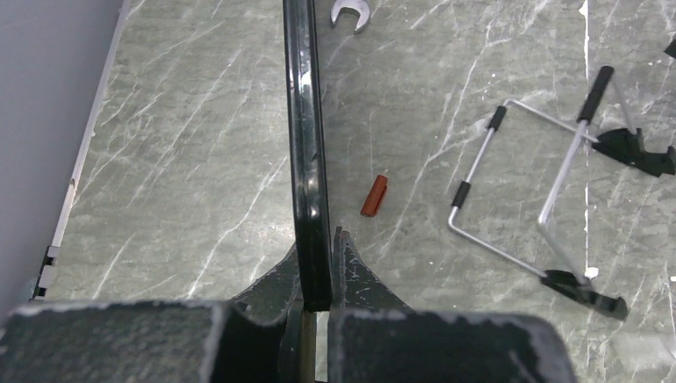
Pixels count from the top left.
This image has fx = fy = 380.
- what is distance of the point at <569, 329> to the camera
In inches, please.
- 13.6 inches
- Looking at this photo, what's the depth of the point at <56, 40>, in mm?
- 377 millimetres
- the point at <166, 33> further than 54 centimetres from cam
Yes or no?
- no
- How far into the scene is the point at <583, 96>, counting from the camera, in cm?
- 39.3 centimetres
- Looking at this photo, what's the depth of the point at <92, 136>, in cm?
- 38.9 centimetres
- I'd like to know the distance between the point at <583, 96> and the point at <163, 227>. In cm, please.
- 45.0 centimetres
